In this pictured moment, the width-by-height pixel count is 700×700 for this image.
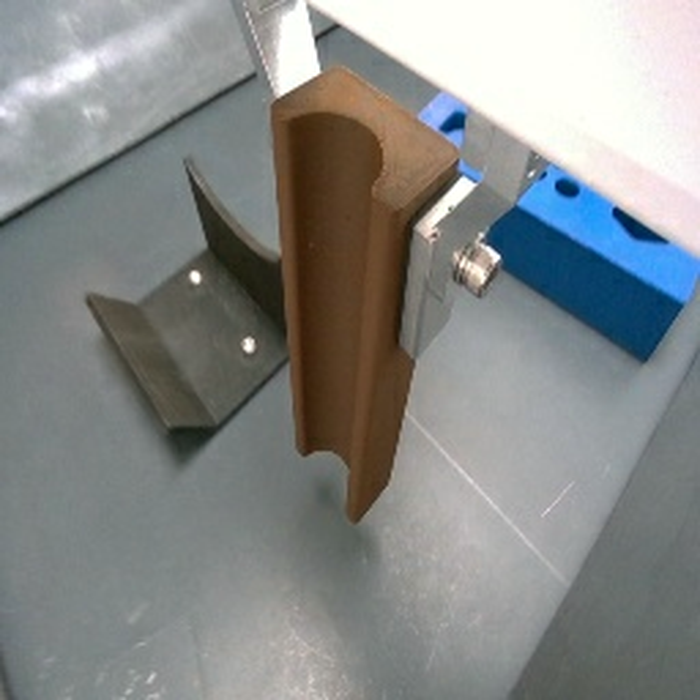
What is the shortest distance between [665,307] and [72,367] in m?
0.426

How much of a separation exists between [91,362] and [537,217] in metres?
0.348

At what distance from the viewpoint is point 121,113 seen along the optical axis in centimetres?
44.9

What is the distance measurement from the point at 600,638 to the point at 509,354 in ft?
0.499

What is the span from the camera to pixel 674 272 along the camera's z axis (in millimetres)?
281

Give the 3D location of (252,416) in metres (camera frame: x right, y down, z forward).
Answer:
(-0.063, 0.035, 0.300)

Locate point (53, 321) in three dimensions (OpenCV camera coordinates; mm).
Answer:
(-238, -18, 349)

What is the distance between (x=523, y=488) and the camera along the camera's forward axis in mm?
269

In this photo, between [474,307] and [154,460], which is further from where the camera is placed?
[474,307]

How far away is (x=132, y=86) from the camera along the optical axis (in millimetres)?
454

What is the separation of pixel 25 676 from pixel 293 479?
6.46 inches

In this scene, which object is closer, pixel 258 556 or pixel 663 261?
pixel 258 556

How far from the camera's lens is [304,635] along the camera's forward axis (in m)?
0.235

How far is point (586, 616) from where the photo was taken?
216mm

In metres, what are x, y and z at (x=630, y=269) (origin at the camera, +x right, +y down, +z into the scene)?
(0.194, -0.041, 0.284)

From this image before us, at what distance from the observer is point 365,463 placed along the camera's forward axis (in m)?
0.179

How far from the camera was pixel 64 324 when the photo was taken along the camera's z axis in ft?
1.141

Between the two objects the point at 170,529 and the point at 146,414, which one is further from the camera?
the point at 146,414

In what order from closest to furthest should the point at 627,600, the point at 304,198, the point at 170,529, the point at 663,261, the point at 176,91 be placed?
the point at 304,198
the point at 627,600
the point at 170,529
the point at 663,261
the point at 176,91

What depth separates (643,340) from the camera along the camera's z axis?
0.984 feet

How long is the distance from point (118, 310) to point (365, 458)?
235 millimetres

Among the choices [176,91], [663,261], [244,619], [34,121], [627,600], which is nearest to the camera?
[627,600]

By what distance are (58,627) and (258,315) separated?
193 millimetres
